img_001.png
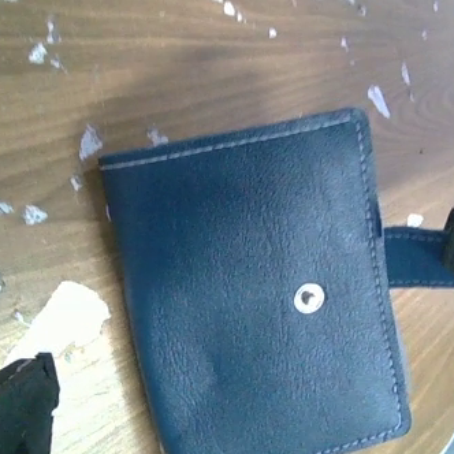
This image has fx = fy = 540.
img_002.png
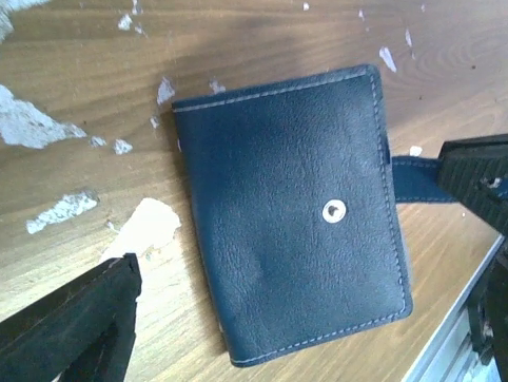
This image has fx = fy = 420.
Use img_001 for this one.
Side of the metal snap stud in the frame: right.
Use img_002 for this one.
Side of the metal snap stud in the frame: right.
